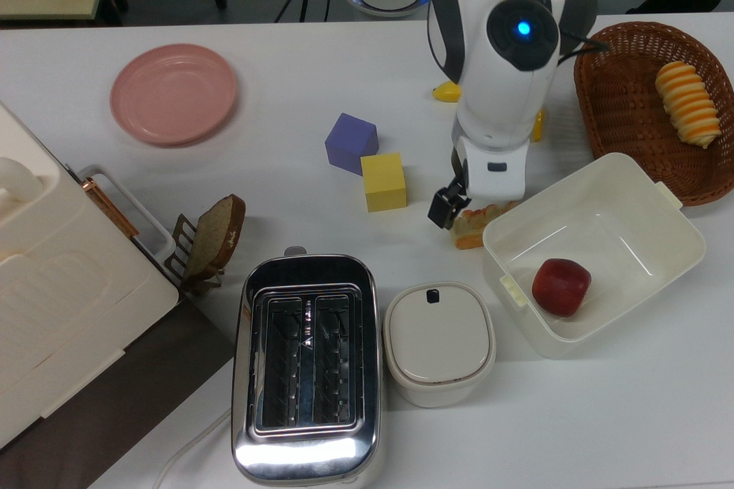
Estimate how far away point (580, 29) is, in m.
0.647
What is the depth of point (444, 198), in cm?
75.8
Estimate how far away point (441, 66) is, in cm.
64.7
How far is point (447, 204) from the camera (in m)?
0.758
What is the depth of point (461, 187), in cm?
77.1
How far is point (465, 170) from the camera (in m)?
0.679
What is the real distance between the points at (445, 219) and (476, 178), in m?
0.131
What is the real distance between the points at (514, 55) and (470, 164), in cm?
14.5
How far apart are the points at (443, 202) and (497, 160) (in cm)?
10.6
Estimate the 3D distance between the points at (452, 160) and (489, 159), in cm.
9.3
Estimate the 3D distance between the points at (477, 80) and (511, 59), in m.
0.047
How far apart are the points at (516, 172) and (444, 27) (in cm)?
16.9
